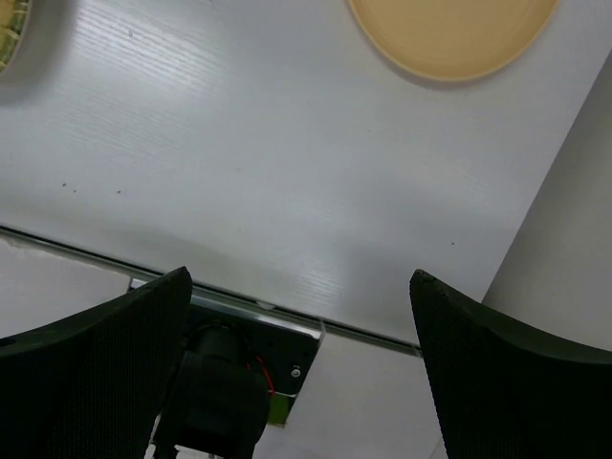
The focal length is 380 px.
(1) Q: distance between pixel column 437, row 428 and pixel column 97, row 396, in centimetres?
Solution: Approximately 47.0 centimetres.
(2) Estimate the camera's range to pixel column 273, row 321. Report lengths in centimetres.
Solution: I'd say 38.6 centimetres.
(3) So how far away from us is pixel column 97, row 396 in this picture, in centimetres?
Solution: Around 8.5 centimetres.
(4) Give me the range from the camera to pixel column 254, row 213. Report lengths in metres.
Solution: Its depth is about 0.360 metres.
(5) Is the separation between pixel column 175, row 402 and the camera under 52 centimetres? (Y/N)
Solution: Y.
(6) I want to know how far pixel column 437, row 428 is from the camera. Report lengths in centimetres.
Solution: Around 45.5 centimetres.
